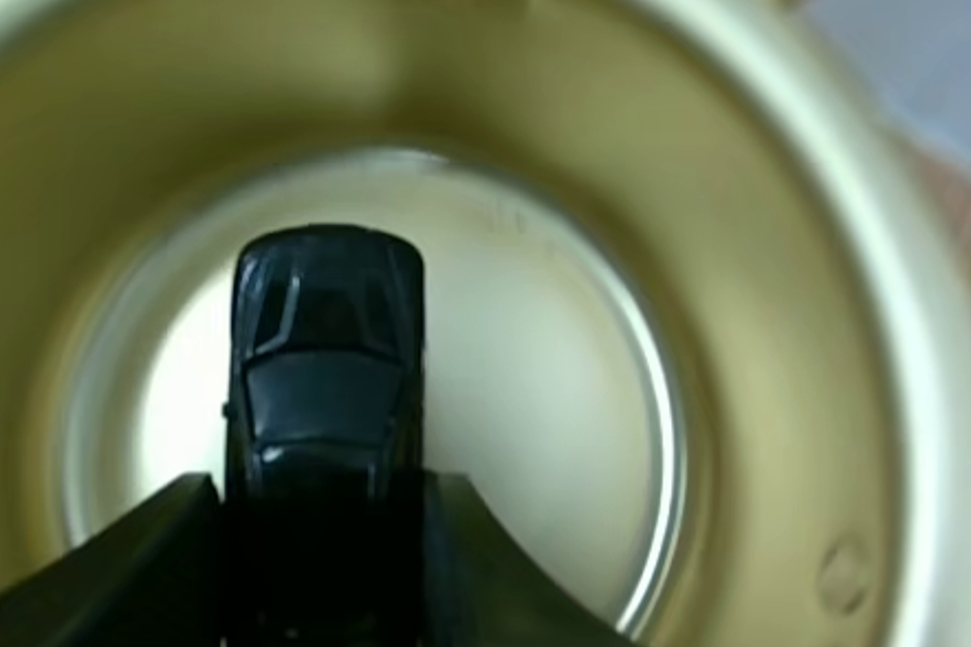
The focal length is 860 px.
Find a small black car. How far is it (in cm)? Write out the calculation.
Position in the image: (322, 454)
Opposite edges: (225, 477), (421, 477)
Span in the image = 421 − 225 = 196 px
Real span ≈ 2.5 cm
Depth = focal length × real span ÷ span in the image = 860 × 2.5 ÷ 196 = 11.0 cm
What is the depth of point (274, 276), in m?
0.113
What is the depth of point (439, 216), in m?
0.172
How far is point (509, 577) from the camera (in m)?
0.084
